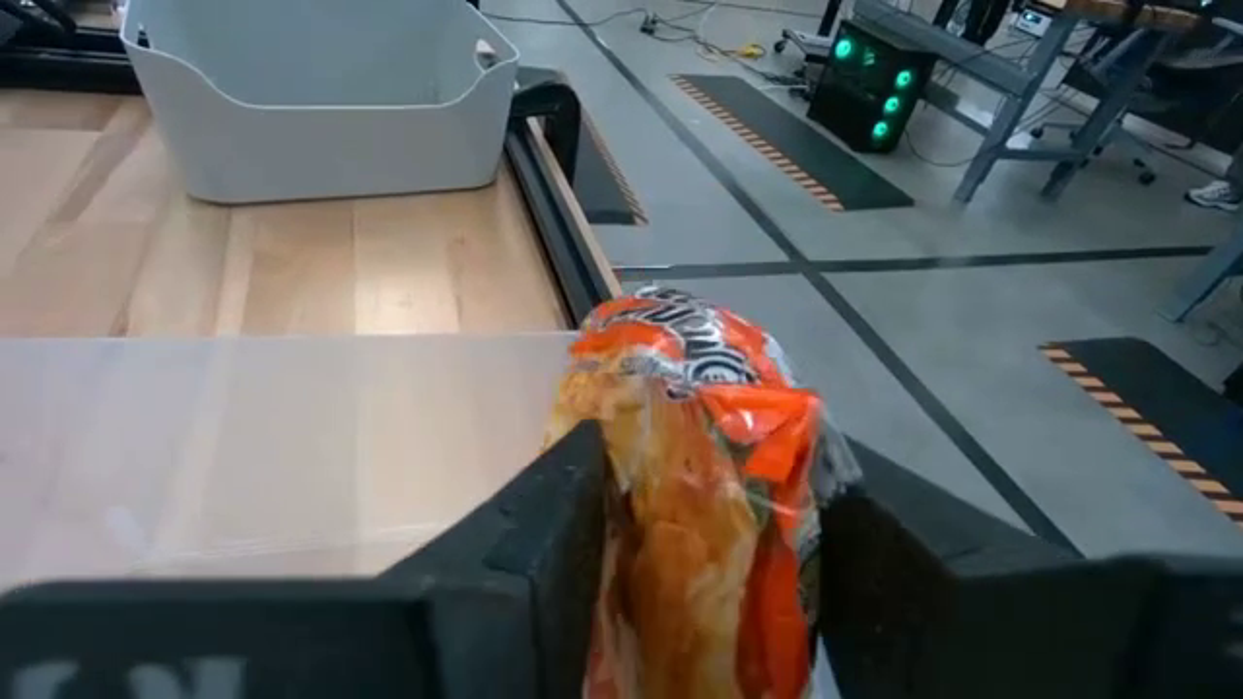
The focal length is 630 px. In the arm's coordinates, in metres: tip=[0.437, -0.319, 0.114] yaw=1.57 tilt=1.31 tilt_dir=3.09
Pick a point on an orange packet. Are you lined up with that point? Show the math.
Orange packet: pixel (698, 457)
Where the gripper would land, going straight down: (680, 455)
Gap right in the picture ≈ -0.004 m
Gap up in the picture ≈ -0.019 m
Picture right, in the arm's axes = (cos(yaw), sin(yaw)) = (cos(1.57), sin(1.57)) = (0.001, 1.000)
Picture up, in the arm's axes = (-sin(yaw), cos(yaw)) = (-1.000, 0.001)
Move = gap right * picture right + gap up * picture up = -0.004 * (0.001, 1.000) + (-0.019) * (-1.000, 0.001) = (0.019, -0.004) m
Goal = tip + move = (0.437, -0.319) + (0.019, -0.004) = (0.456, -0.323) m
Length of the move = sqrt(0.019^2 + (-0.004)^2) = 0.019 m
Lined up (within 0.02 m)? 0.019 < 0.02, so yes
